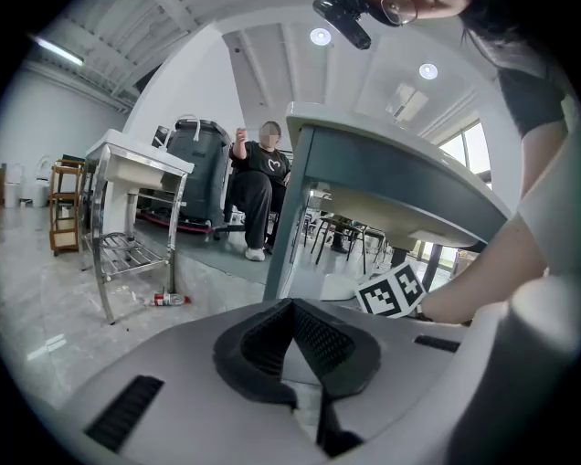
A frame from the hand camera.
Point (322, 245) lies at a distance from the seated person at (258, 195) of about 25.1 inches.
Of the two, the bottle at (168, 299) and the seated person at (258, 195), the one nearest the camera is the bottle.
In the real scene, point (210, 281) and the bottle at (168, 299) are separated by 11.4 inches, point to point.
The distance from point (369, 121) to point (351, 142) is 1.7 inches.
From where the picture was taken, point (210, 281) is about 25.0 inches away.
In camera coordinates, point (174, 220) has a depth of 25.0 inches.
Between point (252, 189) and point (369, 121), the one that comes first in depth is point (369, 121).
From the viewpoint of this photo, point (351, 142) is 6.3 inches away.
